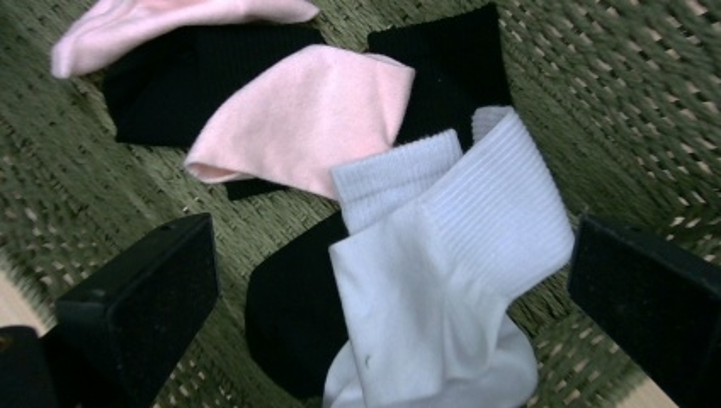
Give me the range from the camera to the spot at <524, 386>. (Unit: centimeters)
16.9
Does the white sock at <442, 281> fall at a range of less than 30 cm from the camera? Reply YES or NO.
YES
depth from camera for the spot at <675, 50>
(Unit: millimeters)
141
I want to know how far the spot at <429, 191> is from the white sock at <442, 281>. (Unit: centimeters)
4.4
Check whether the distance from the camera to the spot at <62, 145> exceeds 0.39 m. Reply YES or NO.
NO
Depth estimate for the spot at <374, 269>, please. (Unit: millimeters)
188
